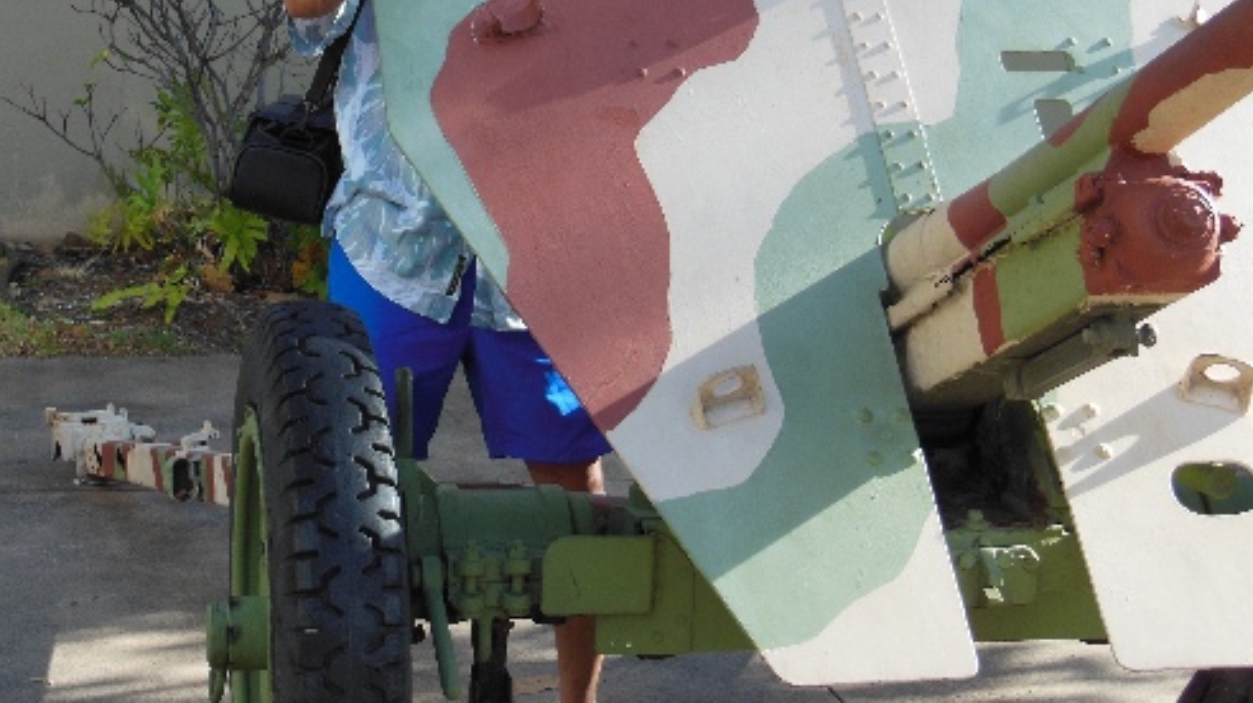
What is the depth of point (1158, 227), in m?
2.658
